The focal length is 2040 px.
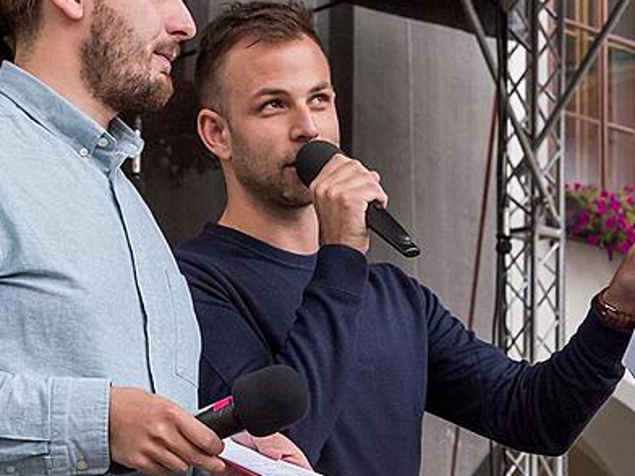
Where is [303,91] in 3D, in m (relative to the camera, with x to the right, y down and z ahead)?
(-0.02, -0.18, 2.54)

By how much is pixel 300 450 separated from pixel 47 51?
48 centimetres

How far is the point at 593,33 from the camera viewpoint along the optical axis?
9979 mm

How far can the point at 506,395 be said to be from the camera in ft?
8.62

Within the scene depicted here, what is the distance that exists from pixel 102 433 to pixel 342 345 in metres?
0.63

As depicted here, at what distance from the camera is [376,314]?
2506 millimetres

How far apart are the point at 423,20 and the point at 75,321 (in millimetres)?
6063

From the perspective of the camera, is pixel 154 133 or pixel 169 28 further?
pixel 154 133

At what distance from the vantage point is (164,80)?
76.0 inches

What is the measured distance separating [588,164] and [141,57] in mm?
7961

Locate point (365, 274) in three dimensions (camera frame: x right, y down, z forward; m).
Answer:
(0.05, 0.04, 2.28)

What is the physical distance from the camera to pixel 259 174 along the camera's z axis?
2.53 metres

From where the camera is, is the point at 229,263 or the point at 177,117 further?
the point at 177,117

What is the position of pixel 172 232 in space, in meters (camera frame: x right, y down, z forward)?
(-0.48, -0.02, 6.82)

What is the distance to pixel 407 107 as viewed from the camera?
25.3 feet

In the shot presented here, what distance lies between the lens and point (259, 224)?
2553 mm

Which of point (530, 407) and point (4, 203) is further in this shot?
point (530, 407)

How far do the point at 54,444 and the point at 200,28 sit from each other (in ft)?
18.4

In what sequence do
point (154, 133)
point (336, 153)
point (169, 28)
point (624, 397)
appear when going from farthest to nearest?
point (624, 397)
point (154, 133)
point (336, 153)
point (169, 28)

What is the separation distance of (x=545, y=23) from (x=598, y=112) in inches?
59.6

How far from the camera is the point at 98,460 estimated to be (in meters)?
1.67

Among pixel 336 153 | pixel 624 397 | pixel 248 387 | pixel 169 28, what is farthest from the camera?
pixel 624 397

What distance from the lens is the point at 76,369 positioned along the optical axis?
177cm
